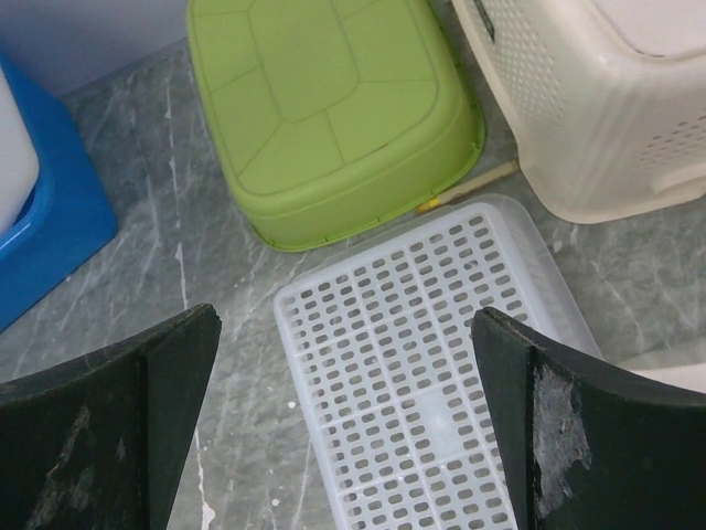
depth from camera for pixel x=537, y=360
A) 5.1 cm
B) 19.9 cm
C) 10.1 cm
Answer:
C
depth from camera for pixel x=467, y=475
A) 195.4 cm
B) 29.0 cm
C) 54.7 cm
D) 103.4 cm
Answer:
B
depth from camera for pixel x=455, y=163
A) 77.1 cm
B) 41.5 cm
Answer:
B
